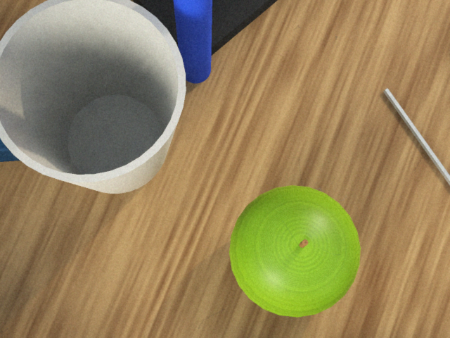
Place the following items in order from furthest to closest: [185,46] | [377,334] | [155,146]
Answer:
[377,334] → [185,46] → [155,146]

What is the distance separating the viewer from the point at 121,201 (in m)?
0.37

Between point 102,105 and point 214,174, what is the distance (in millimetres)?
68

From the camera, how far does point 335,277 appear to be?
1.045ft

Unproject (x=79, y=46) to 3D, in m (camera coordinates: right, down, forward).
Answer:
(-0.066, -0.055, 0.327)

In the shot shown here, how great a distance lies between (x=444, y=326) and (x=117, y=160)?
18.5 centimetres

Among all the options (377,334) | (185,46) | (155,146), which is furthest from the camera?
(377,334)

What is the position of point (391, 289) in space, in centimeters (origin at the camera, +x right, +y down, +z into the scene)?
(8.4, 6.1, 36.8)

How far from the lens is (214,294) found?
0.36 m

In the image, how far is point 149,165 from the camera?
30.5cm

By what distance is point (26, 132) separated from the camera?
311mm

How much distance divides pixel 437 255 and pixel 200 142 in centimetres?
13.5

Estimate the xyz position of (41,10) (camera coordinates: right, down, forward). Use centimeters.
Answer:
(-7.3, -6.4, 29.2)

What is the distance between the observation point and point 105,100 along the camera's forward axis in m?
0.38

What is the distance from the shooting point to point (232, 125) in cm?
38.3

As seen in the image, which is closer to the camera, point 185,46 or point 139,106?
point 185,46

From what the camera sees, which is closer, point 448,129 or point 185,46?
point 185,46

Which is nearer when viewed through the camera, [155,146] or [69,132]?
[155,146]

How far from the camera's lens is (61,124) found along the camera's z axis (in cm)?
36.4

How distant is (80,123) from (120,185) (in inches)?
2.72

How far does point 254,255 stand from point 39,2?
186 millimetres

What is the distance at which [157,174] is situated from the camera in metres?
0.38

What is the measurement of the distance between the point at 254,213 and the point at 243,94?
8.4 centimetres
